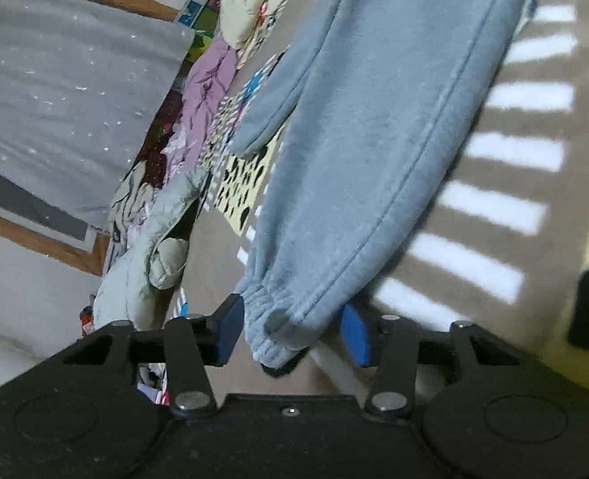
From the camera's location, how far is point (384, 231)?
0.129 metres

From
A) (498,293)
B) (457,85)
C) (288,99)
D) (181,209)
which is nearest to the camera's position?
(498,293)

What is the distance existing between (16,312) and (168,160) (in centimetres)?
145.9

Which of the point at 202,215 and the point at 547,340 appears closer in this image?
the point at 547,340

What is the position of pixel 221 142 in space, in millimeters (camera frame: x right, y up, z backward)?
(-186, 246, -809)

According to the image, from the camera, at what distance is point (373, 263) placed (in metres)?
0.131

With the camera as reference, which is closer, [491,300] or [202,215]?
[491,300]

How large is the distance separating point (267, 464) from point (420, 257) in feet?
0.329

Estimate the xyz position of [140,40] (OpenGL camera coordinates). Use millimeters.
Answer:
(-767, 981, -1310)

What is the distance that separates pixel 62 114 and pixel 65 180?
1.133ft

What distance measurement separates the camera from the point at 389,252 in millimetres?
131

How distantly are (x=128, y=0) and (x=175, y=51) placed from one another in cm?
49.2

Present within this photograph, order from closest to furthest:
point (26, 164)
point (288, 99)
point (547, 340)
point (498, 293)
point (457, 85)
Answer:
point (547, 340) → point (498, 293) → point (457, 85) → point (288, 99) → point (26, 164)

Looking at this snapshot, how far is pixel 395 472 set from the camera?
4.4 centimetres

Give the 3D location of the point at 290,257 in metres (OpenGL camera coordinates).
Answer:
(-0.002, -0.011, -0.195)

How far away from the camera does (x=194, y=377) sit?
6.8cm

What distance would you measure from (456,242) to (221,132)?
33.94 inches

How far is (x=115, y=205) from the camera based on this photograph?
1388 mm

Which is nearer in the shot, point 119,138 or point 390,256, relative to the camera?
point 390,256

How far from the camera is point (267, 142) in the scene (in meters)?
0.385

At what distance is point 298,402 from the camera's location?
0.062 meters

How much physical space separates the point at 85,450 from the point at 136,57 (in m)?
1.789

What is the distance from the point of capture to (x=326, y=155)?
0.204m
